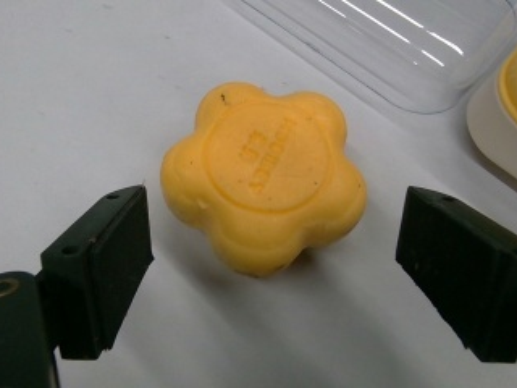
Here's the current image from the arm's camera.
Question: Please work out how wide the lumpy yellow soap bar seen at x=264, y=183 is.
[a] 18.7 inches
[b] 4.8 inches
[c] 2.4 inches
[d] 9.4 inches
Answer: c

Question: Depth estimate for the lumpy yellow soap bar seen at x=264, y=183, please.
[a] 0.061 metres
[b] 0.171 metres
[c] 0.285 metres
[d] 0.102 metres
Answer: d

